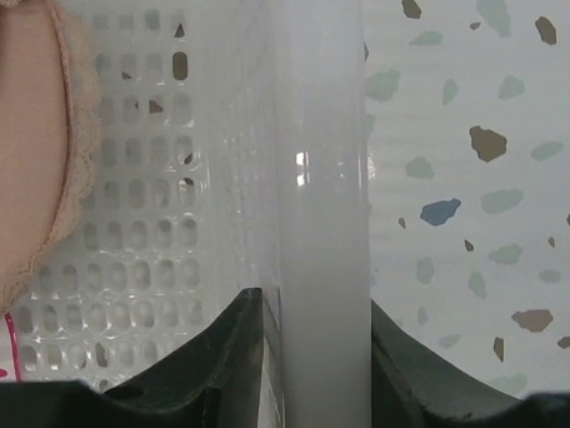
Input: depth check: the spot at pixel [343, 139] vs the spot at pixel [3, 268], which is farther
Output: spot at pixel [3, 268]
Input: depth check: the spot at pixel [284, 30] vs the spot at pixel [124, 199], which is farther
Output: spot at pixel [124, 199]
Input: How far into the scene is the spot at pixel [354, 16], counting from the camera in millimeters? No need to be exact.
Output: 97
